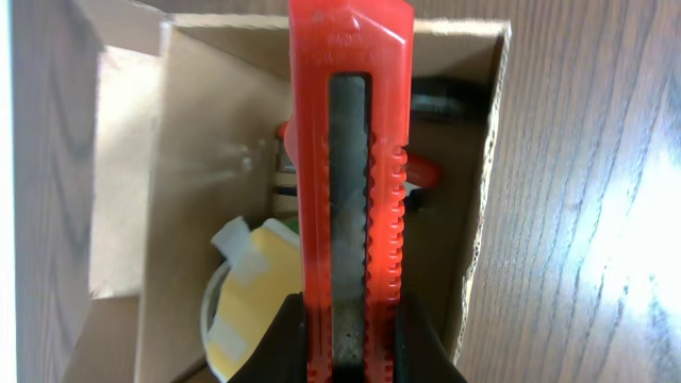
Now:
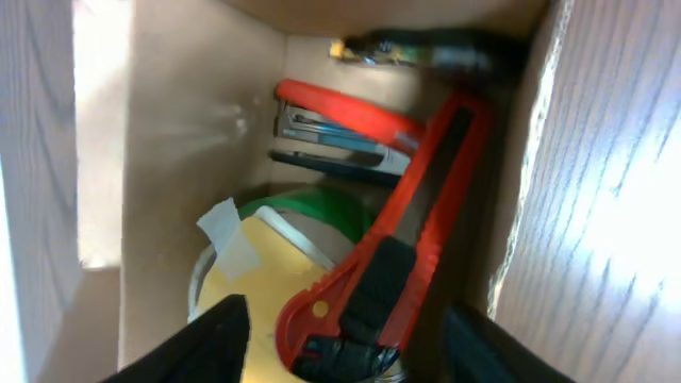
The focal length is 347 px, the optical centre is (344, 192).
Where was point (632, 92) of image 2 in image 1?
[582, 122]
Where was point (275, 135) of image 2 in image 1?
[277, 170]
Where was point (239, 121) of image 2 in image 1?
[246, 160]
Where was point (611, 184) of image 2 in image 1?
[573, 201]
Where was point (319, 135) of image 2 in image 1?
hidden
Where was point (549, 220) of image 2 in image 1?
[524, 236]
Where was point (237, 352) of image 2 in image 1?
on the gripper
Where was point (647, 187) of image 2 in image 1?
[603, 203]
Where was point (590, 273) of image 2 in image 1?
[563, 282]
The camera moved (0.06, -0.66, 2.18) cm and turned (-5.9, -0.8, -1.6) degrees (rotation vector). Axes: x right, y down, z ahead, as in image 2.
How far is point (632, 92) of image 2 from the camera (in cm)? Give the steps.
In image 1: (582, 122)
Lens distortion: small
Corrected for the turn = (582, 122) rotated by (5.9, 0.8, 1.6) degrees = (598, 90)
Disparity in x = 598 - 632 = -34 px
Pixels from centre = 598 - 344 = 254 px
Depth = (focal length * move right - pixels from centre * move ahead) / disparity = (347 * 0.06 - 254 * 2.18) / (-34) = (20.82 - 553.72) / (-34) = -532.9 / (-34) = 15.7 cm
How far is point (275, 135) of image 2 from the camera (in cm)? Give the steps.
In image 1: (277, 170)
Lens distortion: small
Corrected for the turn = (277, 170) rotated by (5.9, 0.8, 1.6) degrees = (282, 132)
Disparity in x = 282 - 275 = 7 px, too small to triangulate
Estimated depth: about 21.6 cm
